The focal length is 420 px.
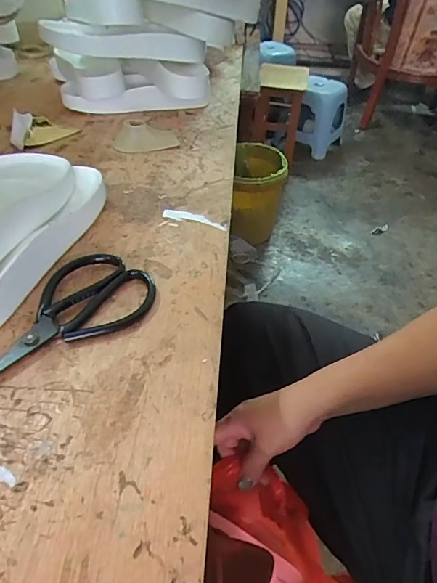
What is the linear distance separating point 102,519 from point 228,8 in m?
0.608

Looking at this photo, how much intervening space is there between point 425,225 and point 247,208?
84.1cm

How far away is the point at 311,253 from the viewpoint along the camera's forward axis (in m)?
1.586

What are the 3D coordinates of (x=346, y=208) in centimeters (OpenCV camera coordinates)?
(56.0, -36.5, 183.9)

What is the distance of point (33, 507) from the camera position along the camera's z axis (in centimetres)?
23.5

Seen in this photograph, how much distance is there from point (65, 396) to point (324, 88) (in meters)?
2.182

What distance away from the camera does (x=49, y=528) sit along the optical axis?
22.8cm

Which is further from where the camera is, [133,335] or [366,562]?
[366,562]

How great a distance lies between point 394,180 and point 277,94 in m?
0.719

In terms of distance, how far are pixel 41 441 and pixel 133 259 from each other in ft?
0.618

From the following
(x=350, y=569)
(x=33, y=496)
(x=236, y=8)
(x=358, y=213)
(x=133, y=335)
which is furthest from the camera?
(x=358, y=213)

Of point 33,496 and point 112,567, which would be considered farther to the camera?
point 33,496

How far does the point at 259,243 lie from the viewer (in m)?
1.578

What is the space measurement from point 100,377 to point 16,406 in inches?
2.22

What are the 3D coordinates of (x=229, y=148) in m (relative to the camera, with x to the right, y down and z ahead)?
(0.016, -0.200, 0.591)

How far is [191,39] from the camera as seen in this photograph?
61.1cm

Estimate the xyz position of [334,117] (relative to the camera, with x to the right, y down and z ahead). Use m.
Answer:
(0.588, -0.885, 2.144)

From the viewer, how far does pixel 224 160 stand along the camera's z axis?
0.560 m

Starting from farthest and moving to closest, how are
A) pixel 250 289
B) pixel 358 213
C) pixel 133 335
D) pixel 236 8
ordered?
pixel 358 213 → pixel 250 289 → pixel 236 8 → pixel 133 335

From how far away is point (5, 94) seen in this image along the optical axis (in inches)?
27.39

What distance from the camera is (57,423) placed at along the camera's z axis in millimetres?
273

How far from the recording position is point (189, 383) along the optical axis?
30.0 cm

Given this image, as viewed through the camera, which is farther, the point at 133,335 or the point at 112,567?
the point at 133,335
